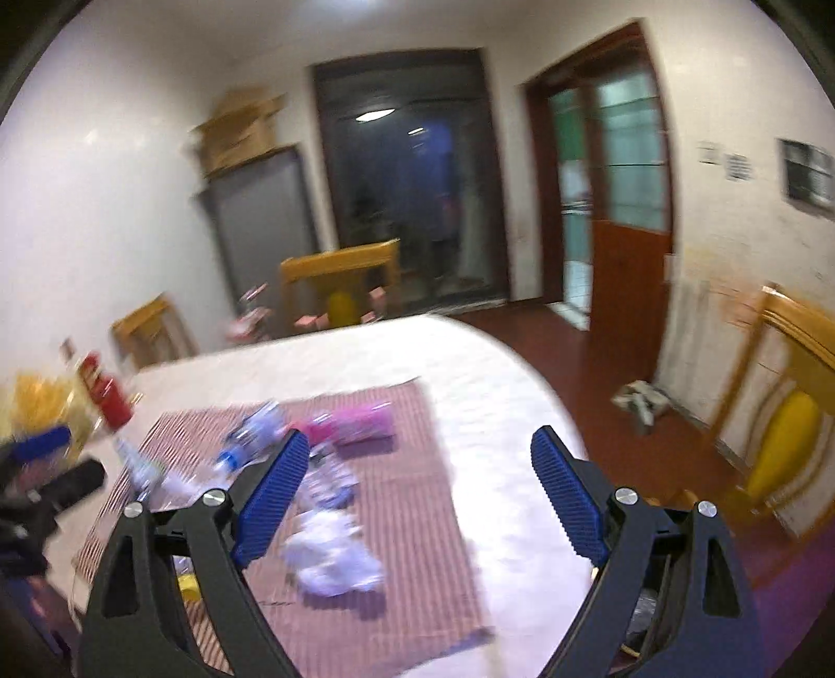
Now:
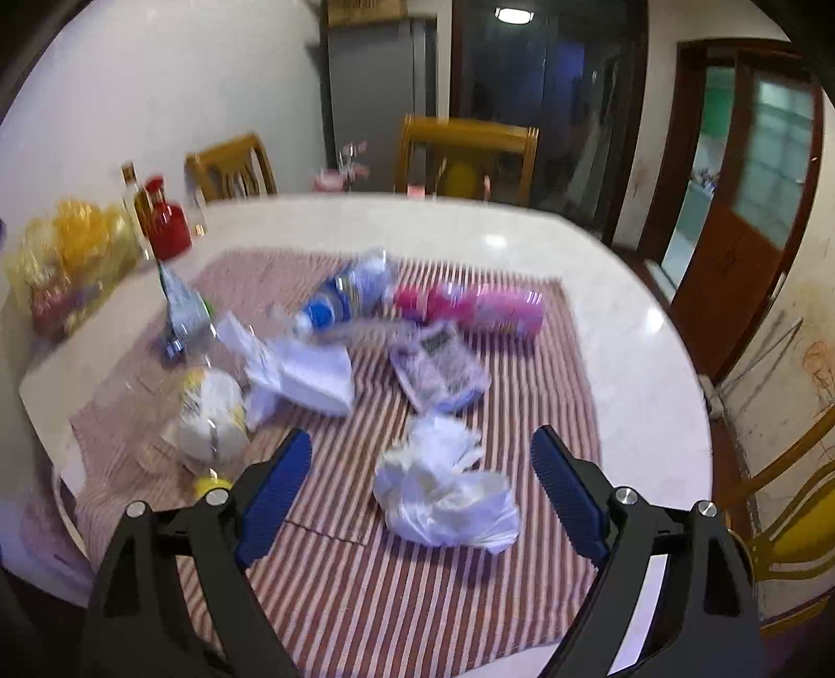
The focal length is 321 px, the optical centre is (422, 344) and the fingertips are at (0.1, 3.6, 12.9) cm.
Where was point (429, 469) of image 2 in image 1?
[316, 545]
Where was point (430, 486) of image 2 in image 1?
[319, 556]
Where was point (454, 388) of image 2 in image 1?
[334, 488]
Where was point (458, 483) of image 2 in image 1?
[333, 550]
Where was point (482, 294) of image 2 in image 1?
[339, 416]
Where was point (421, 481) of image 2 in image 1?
[312, 554]
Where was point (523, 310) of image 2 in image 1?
[373, 417]
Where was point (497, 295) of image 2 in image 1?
[349, 413]
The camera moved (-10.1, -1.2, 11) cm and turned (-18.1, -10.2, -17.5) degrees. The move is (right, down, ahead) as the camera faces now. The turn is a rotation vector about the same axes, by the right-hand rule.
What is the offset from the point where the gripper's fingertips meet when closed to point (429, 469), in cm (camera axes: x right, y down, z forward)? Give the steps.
Same point in image 1: (316, 545)
Lens distortion: too large to triangulate
Depth ≈ 19.2 cm
Right of the camera ≈ 0.4 cm
Down from the camera ≈ 7.9 cm
Offset = (right, down, depth) − fingertips = (0.4, 7.9, 19.2) − (0.1, 3.6, 12.9) = (0.3, 4.3, 6.3) cm
Between the fingers? no
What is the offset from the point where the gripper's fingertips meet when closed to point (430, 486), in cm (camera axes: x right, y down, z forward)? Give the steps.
Same point in image 1: (319, 556)
Lens distortion: too large to triangulate
Depth ≈ 19.2 cm
Right of the camera ≈ 0.5 cm
Down from the camera ≈ 9.1 cm
Offset = (right, down, depth) − fingertips = (0.5, 9.1, 19.2) − (0.1, 3.6, 12.9) = (0.4, 5.5, 6.3) cm
Between the fingers? no
